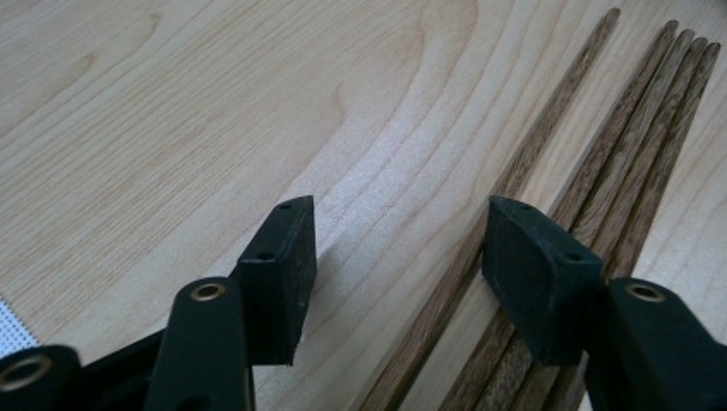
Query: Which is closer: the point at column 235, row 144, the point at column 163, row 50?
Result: The point at column 235, row 144.
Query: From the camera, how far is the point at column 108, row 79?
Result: 5.9 in.
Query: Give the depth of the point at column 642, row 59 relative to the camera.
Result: 5.7 in.
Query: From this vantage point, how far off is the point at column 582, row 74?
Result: 5.6 in.
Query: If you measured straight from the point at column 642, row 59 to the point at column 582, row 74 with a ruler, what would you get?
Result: 1.0 in.
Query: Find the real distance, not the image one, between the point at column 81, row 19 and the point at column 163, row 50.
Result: 1.9 in.
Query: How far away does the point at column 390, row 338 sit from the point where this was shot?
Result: 4.0 in.
